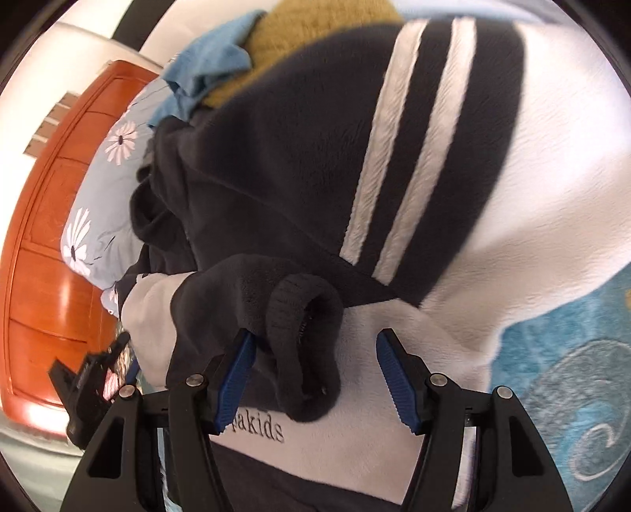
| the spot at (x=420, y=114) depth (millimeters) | 76 |
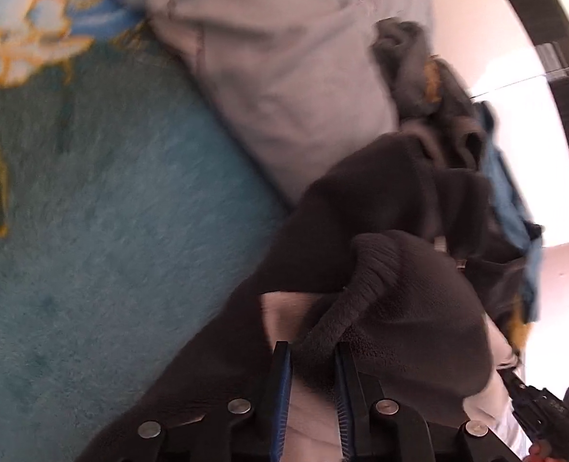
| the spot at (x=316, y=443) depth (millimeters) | 142 |
